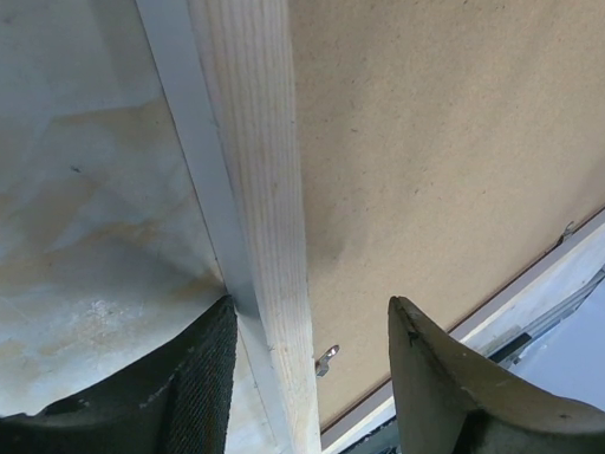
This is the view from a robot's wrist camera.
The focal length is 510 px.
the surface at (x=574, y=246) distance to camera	0.380 m.
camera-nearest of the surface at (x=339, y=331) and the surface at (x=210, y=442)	The surface at (x=210, y=442).
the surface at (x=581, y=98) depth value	0.212 m.
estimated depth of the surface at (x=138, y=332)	0.133 m.
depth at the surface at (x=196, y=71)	0.085 m.
